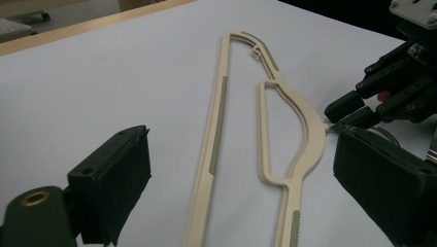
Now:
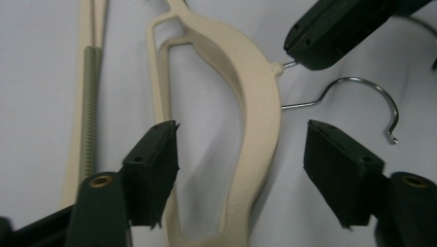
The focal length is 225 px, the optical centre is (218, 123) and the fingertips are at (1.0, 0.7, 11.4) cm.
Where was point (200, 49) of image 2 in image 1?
[288, 100]
